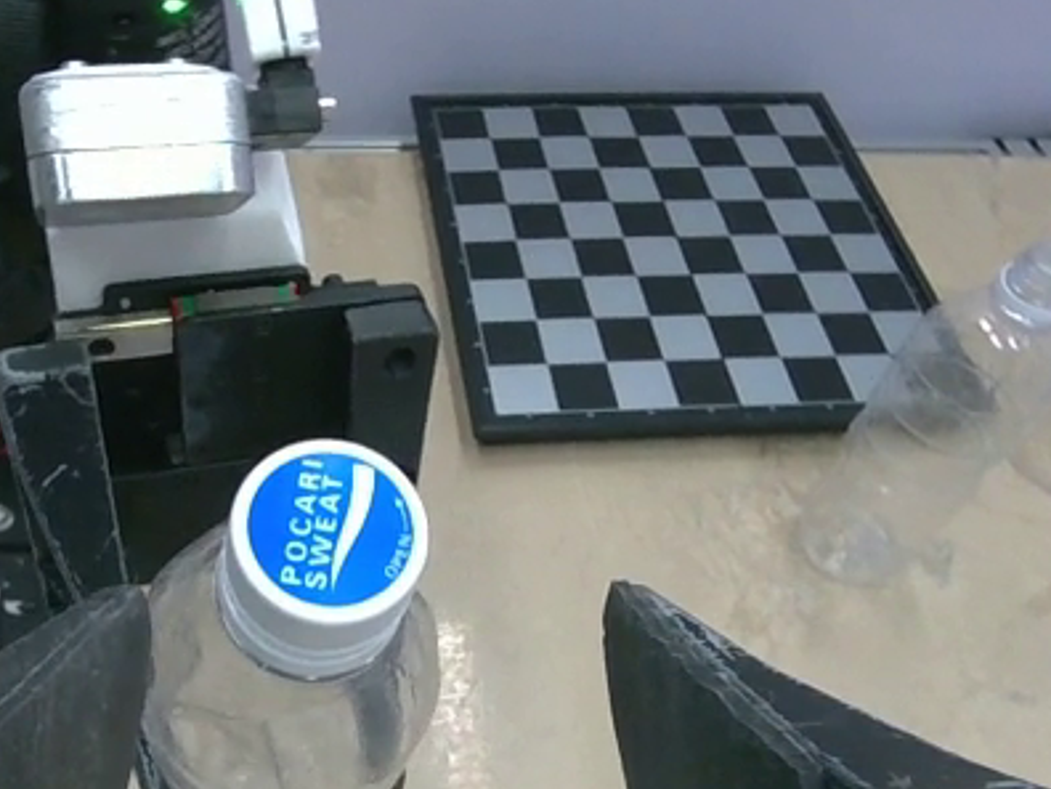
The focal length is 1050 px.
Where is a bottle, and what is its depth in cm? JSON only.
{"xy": [980, 370], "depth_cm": 43.5}
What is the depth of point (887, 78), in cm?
79.9
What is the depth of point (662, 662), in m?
0.117
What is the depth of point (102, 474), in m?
0.239
